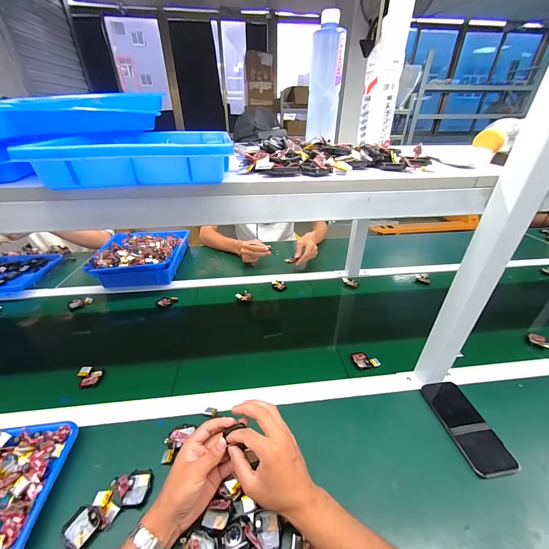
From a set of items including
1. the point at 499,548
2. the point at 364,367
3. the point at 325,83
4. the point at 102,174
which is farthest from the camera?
the point at 364,367

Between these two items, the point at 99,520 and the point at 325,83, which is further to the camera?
the point at 325,83

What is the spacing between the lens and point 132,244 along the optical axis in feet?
3.107

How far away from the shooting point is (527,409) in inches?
19.47

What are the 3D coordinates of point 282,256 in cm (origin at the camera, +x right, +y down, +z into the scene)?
(3.2, -7.3, 104.2)

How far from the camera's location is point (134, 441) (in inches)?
17.69

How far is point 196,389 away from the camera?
1.817 ft

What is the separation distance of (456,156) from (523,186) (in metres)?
0.126

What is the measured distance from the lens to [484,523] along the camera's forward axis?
355 millimetres

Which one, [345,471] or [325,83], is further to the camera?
[325,83]

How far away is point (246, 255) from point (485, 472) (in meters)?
0.769

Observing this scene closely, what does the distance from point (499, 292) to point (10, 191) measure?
206.3 cm

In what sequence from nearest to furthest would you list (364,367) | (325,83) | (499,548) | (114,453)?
(499,548) → (114,453) → (325,83) → (364,367)

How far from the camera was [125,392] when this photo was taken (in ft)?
1.714

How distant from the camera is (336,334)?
1036 millimetres

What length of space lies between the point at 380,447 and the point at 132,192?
1.776 feet

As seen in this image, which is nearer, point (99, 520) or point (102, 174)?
point (102, 174)

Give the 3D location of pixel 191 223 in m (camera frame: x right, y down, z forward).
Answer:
(-0.109, -0.067, 0.336)

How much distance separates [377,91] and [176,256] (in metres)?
0.734

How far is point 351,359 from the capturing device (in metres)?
0.591

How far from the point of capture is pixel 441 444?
1.423ft

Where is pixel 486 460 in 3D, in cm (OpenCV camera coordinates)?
(34.6, 30.3, 41.6)

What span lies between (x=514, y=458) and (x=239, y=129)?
3.449ft
